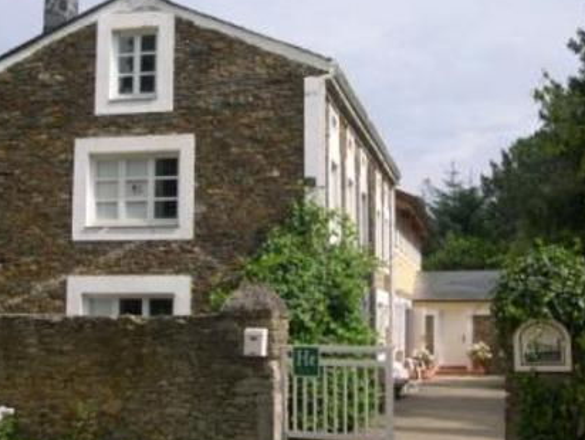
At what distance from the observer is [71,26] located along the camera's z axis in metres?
19.0

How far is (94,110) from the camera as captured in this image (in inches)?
733

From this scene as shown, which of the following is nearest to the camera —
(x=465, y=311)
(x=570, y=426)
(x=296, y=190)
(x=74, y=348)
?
(x=570, y=426)

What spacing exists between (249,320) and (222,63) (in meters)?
6.63

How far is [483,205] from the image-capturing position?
235 ft

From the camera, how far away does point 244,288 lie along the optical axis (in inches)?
525

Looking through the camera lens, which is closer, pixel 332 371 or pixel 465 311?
pixel 332 371

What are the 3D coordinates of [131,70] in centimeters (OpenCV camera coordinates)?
(-303, -282, 1877)

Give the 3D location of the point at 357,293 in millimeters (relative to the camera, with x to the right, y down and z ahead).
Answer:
(1051, 1188, 16381)

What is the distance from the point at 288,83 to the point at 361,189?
566 cm

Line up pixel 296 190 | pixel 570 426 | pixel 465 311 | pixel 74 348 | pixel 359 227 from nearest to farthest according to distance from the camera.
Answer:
pixel 570 426 → pixel 74 348 → pixel 296 190 → pixel 359 227 → pixel 465 311

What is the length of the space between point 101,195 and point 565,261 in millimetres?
9538

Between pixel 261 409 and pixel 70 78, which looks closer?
pixel 261 409

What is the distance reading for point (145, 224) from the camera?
717 inches

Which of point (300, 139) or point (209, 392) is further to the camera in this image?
point (300, 139)

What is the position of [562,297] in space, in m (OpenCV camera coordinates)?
(3.21, 0.92, 11.98)

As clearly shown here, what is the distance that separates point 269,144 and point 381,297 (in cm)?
867

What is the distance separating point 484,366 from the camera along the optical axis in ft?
119

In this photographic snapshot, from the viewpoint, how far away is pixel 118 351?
13710mm

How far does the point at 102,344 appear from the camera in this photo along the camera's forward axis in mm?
13822

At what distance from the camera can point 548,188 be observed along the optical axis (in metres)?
22.3

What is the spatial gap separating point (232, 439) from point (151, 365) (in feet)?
4.97

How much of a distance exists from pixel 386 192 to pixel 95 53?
12.2 meters
